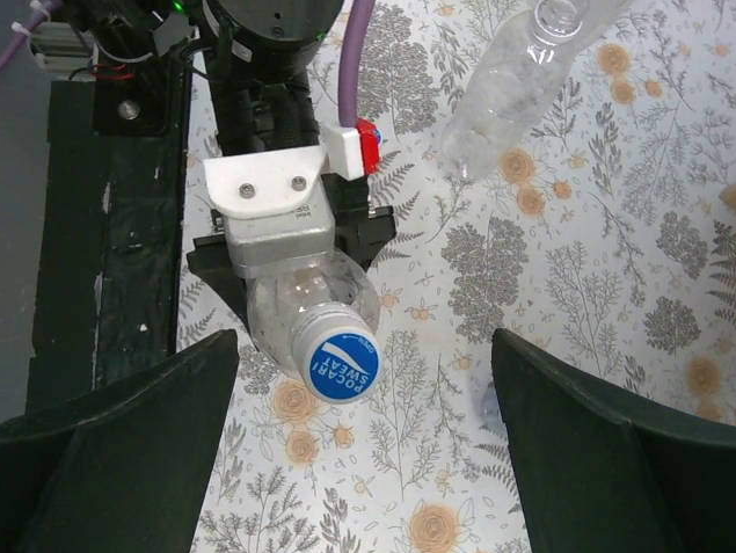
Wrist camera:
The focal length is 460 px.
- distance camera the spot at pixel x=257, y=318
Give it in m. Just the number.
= 0.199
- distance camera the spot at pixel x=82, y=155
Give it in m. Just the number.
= 0.436
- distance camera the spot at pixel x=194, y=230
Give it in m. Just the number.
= 0.433
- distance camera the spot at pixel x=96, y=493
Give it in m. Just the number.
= 0.072
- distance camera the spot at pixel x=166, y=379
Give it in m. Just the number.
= 0.098
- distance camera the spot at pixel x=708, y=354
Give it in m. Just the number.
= 0.465
